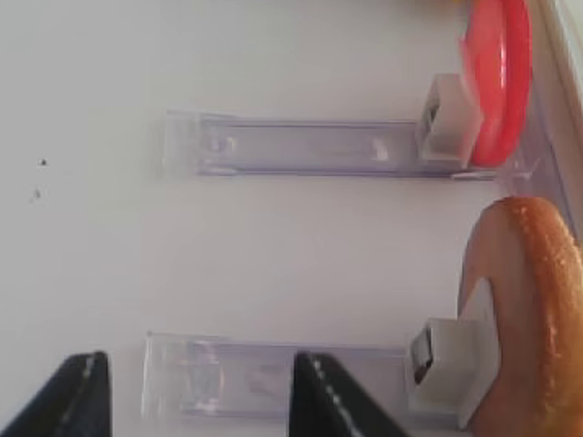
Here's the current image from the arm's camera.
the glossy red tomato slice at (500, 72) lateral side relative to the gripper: right
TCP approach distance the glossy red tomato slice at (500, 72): 0.231m
